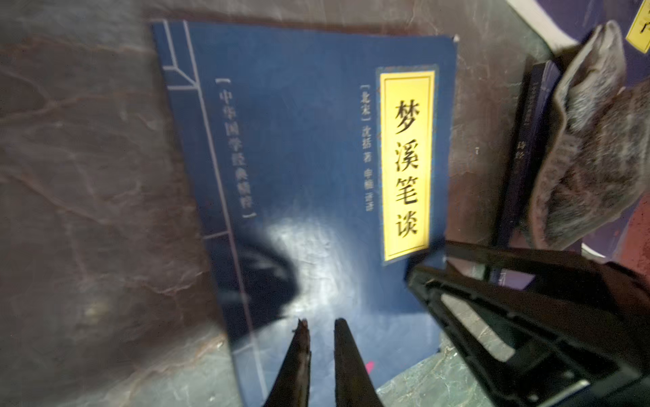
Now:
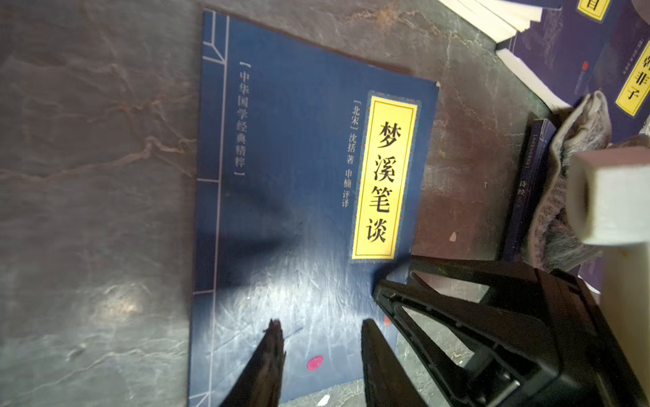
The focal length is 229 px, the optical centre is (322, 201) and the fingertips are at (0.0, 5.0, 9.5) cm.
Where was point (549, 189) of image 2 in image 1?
[552, 149]
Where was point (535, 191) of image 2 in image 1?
[535, 153]
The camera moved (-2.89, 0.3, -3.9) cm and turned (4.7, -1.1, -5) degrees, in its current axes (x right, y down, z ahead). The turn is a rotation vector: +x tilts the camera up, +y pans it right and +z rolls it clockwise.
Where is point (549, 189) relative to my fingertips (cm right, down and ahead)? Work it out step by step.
Same point in image 1: (552, 149)
Lens distortion: small
Without the rotation = (552, 149) rotated by (-4.7, 1.1, 5) degrees = (561, 188)
Shift in x = 561 - 549 = 12 px
Pixels from centre = 561 - 322 = 239 px
Depth = (focal length * move right - pixels from centre * move ahead) / shift = (229 * (-2.89) - 239 * (-3.9)) / 12 = (-661.81 - (-932.1)) / 12 = 270.29 / 12 = 22.5 cm
Right of the camera = (x - centre x) * depth / focal length = (549 - 322) * 22.5 / 229 = 22.3 cm
Down from the camera = (y - centre y) * depth / focal length = (189 - 201) * 22.5 / 229 = -1.2 cm
From the fingertips = (right, down, depth) - fingertips = (22.3, -1.2, 22.5) - (0.0, 5.0, 9.5) = (22.3, -6.2, 13.0) cm
Would the fingertips close on that exact spot? no
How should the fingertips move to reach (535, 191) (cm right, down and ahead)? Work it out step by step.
Same point in image 1: (535, 153)
Lens distortion: small
Without the rotation = (535, 153) rotated by (-4.7, 1.1, 5) degrees = (544, 191)
Shift in x = 544 - 535 = 9 px, too small to triangulate
Estimated depth: about 23.6 cm
Right of the camera: about 22.1 cm
Down from the camera: about -1.0 cm
From the fingertips = (right, down, depth) - fingertips = (22.1, -1.0, 23.6) - (0.0, 5.0, 9.5) = (22.1, -6.0, 14.1) cm
Would the fingertips close on that exact spot? no
